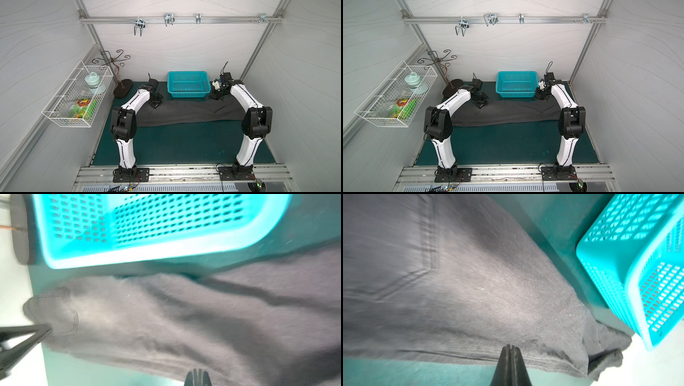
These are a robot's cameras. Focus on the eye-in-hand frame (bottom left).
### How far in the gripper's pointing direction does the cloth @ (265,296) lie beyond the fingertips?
I'd say 0.114 metres.

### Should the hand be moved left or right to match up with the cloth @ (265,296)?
Hmm, right.

